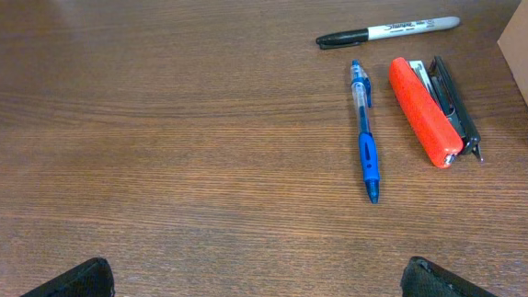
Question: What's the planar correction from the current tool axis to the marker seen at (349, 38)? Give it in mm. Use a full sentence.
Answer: To line the gripper up with the marker seen at (349, 38) in its own frame, it should move 87 millimetres to the right and 56 millimetres up.

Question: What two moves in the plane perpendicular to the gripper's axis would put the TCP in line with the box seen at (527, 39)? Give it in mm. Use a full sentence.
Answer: The sideways and vertical offset from the gripper's axis to the box seen at (527, 39) is 209 millimetres to the right and 59 millimetres up.

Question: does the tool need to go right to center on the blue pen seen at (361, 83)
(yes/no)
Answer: Yes.

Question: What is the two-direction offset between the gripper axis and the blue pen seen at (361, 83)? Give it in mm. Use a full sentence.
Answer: In the gripper's frame, pointing the fingers straight at the blue pen seen at (361, 83) calls for a shift of 88 millimetres to the right and 23 millimetres up.

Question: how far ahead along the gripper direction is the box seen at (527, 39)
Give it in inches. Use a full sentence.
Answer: The gripper's remaining advance to be level with the box seen at (527, 39) is 7.1 inches.

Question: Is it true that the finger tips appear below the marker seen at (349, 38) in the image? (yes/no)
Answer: Yes.

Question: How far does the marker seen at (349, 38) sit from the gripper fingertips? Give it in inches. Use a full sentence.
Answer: Right now, the marker seen at (349, 38) is 10.7 inches from the gripper tips.

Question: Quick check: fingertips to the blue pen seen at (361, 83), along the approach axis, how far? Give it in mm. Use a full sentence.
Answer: Ignoring sideways offset, the blue pen seen at (361, 83) is ahead of the fingertips along the approach axis by 194 millimetres.

